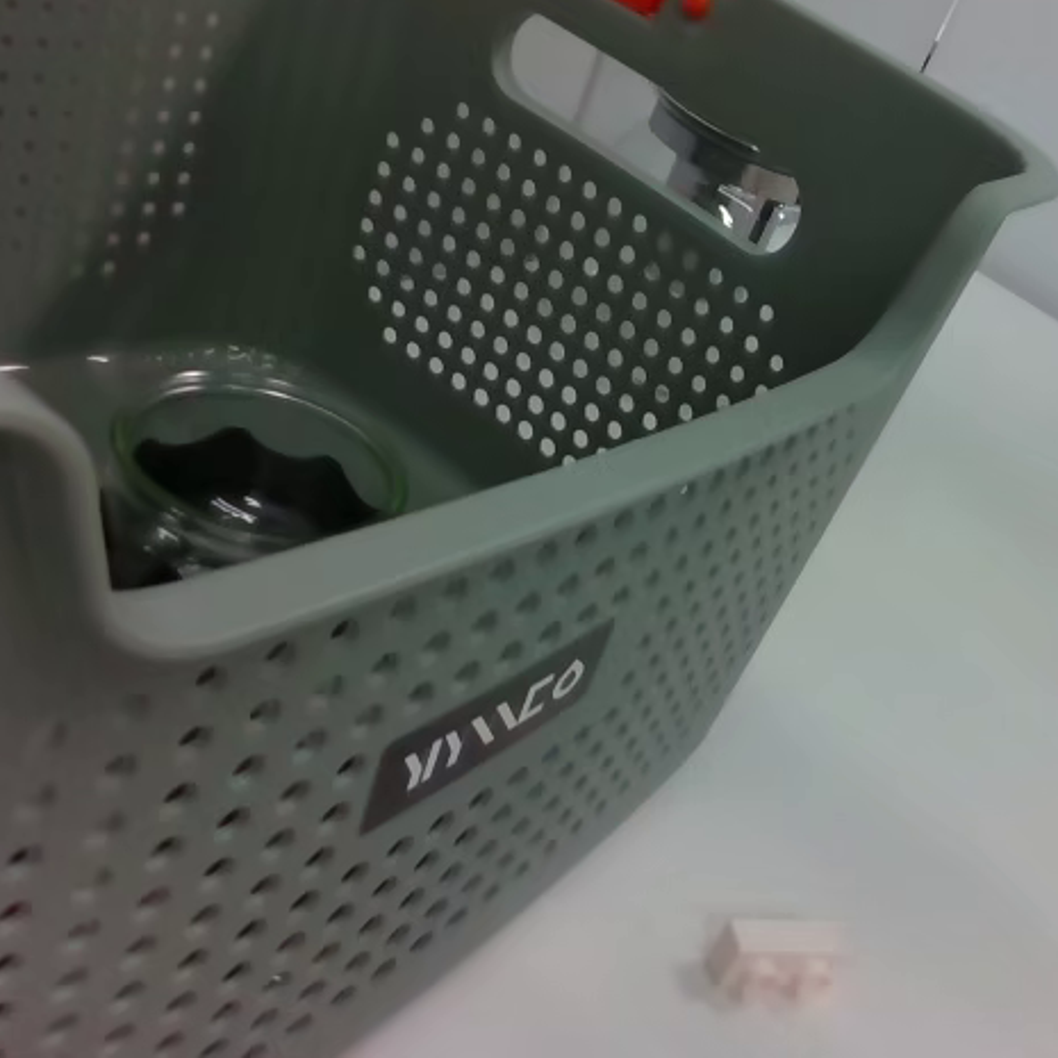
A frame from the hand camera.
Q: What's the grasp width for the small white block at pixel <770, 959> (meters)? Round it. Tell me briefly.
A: About 0.02 metres, judging by the image.
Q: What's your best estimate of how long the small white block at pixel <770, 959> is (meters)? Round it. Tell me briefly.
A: Somewhere around 0.03 metres.
